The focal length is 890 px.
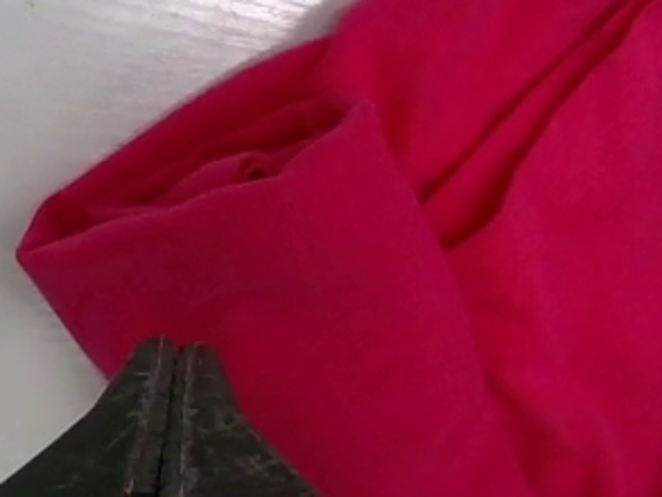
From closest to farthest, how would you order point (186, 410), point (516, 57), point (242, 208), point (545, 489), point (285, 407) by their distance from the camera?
point (186, 410) → point (242, 208) → point (285, 407) → point (516, 57) → point (545, 489)

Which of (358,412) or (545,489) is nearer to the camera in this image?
(358,412)

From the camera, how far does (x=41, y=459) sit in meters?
0.091

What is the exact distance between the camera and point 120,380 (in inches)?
4.69

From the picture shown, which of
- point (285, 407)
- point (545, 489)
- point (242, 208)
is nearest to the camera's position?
point (242, 208)

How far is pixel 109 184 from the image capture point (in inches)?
7.74

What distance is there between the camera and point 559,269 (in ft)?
0.838

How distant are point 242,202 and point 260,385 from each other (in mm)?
44

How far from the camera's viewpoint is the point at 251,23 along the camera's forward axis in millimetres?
206

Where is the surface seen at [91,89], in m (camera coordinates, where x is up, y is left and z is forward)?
(0.036, 0.054, 0.193)

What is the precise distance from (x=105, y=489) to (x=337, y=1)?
157 millimetres

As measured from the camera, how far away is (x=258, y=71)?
0.206 m

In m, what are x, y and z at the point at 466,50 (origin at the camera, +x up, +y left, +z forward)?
(0.048, -0.032, 0.223)

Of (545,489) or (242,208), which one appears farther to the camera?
(545,489)

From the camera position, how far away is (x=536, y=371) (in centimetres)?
25.4

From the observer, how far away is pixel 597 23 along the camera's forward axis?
23.9 centimetres

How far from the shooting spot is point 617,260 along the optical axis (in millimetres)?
265

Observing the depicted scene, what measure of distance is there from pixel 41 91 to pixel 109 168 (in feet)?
0.074

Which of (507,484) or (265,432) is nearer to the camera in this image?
(265,432)

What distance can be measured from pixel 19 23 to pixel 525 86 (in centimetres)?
12.8

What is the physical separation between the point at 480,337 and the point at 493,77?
6.8 centimetres

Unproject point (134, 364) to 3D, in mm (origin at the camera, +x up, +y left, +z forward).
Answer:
(-17, 29, 127)

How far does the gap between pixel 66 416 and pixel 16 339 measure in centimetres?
2.4
